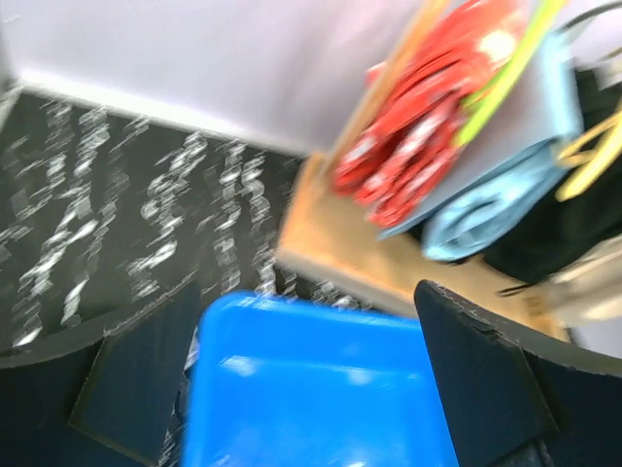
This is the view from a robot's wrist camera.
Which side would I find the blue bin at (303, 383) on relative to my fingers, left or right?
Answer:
left
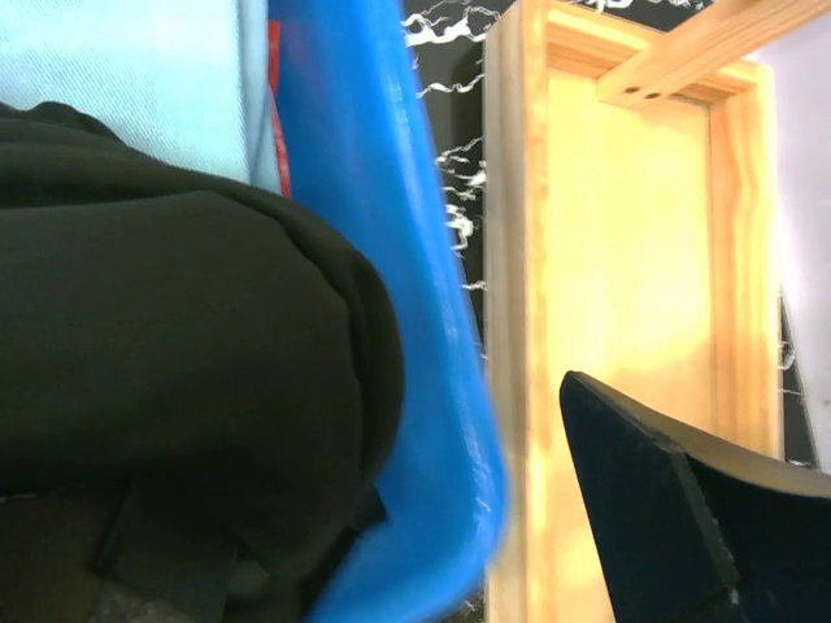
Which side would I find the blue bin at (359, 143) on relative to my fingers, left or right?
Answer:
left
